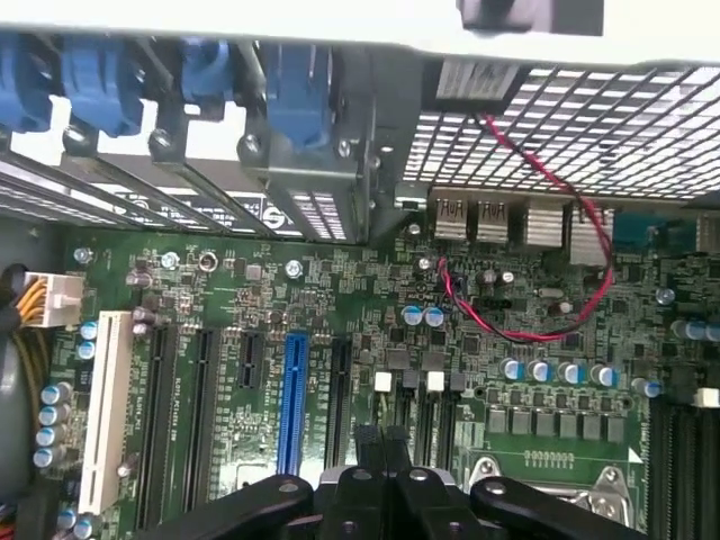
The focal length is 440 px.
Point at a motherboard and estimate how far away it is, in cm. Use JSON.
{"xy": [271, 348], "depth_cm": 20.3}
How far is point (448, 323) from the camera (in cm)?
20.2
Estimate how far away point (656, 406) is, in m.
0.20
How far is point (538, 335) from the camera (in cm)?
19.9
